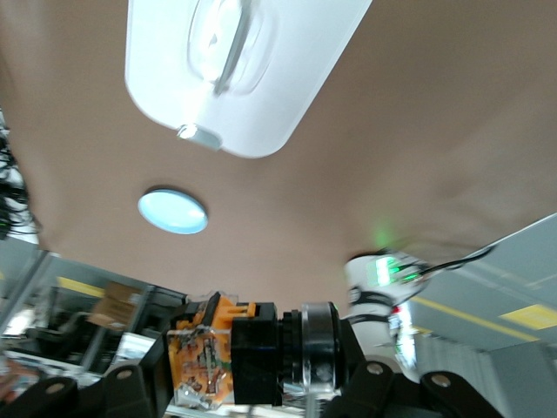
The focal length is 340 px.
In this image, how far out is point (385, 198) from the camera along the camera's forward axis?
0.811 metres

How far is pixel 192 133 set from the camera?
0.518m

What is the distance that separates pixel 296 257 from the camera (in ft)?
3.576

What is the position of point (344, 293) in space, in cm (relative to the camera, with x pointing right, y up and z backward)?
(23.7, -30.7, -125.0)

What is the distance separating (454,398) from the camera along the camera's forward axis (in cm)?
9.4

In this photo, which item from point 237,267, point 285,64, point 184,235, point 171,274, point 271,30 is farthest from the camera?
point 171,274

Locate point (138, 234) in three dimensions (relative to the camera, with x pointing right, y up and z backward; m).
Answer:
(-0.468, -0.080, -1.110)

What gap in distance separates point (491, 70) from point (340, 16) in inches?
12.55

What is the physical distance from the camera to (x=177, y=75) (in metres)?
0.443

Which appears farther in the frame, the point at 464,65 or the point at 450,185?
the point at 450,185

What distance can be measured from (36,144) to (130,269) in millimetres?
652

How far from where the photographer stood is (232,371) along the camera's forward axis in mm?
124

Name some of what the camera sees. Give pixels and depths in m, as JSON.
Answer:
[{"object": "switch", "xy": [234, 350], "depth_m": 0.123}]

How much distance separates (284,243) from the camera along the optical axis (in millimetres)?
1032

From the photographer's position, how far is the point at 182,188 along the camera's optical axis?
0.885 m

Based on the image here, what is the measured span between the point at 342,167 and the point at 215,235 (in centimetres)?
48.4

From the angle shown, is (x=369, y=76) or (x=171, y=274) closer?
(x=369, y=76)

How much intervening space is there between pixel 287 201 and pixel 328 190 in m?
0.115
